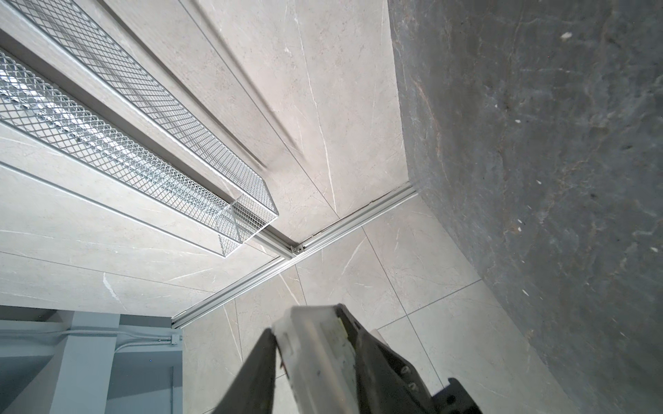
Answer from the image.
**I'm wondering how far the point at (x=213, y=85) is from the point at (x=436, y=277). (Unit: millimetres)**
About 629 millimetres.

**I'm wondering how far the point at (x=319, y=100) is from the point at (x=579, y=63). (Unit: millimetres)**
About 325 millimetres.

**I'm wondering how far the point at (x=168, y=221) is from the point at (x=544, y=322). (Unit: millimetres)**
About 671 millimetres.

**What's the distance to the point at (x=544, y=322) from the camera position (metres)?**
About 0.332 metres.

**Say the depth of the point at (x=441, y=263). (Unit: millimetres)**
About 610 millimetres.

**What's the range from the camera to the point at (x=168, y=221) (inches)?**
About 19.2 inches.

